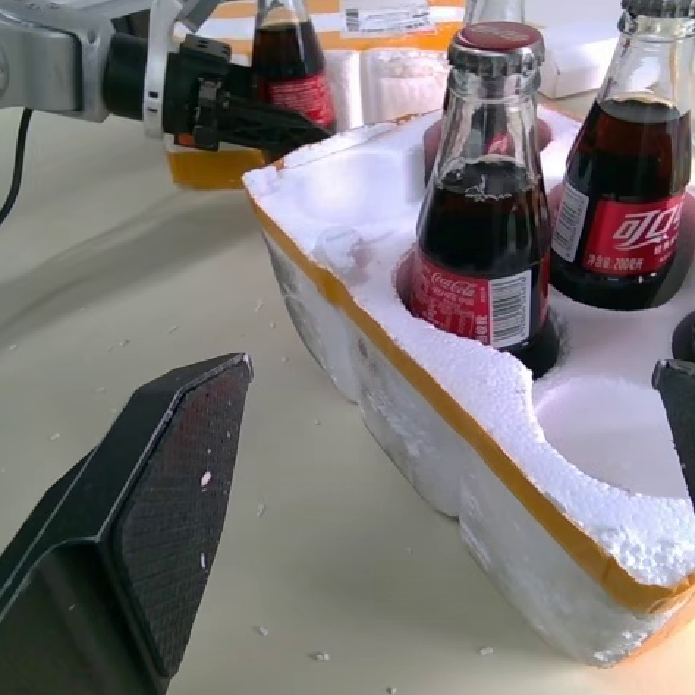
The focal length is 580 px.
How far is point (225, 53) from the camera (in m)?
0.351
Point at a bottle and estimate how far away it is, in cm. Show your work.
Location: (616, 226)
Edge pixels: (577, 134), (690, 156)
Size in the image = √((690 - 577)² + (156 - 134)²) = 115 px
Actual size ≈ 4.3 cm
Depth = focal length × actual size / size in the image = 580 × 4.3 / 115 = 21.7 cm
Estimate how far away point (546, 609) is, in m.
0.193
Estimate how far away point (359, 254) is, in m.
0.237
